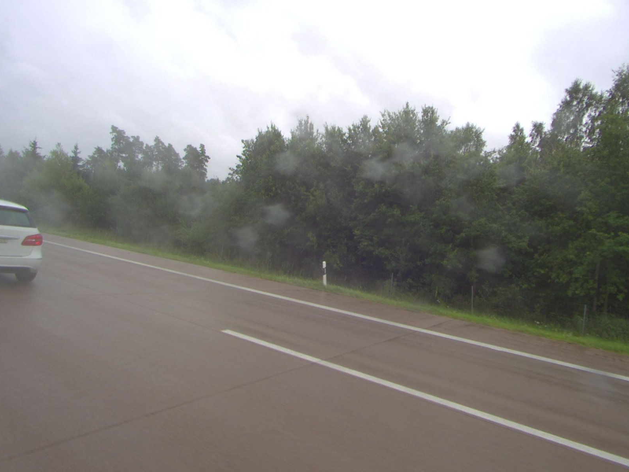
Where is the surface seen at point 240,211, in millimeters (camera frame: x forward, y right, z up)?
(37077, -6916, 2211)

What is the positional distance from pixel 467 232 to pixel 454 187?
3.07 metres

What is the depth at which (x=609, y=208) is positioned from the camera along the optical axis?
791 inches

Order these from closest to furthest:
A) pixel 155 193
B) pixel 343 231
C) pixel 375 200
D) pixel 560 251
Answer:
pixel 560 251 < pixel 375 200 < pixel 343 231 < pixel 155 193

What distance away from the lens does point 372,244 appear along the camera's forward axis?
26255mm

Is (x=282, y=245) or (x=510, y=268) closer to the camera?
(x=510, y=268)

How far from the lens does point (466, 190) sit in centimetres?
2491

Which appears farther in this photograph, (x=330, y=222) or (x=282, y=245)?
(x=282, y=245)

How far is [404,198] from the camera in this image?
89.1ft

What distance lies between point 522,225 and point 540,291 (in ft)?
13.3

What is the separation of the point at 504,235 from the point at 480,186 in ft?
11.2

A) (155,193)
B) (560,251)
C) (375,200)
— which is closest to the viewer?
(560,251)

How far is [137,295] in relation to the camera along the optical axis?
7.92 metres

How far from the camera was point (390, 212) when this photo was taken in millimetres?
25853

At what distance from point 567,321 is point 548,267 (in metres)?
3.33

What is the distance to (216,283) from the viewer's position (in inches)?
454

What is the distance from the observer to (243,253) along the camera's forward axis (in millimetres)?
36036

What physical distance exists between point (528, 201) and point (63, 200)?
29.4 m

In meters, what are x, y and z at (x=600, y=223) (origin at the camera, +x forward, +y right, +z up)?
(19.82, 15.31, 0.67)

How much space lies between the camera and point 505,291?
896 inches

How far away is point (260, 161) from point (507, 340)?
28038 mm

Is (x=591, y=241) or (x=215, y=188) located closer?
(x=591, y=241)

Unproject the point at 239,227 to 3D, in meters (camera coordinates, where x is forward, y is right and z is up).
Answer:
(33.76, -6.41, 0.65)
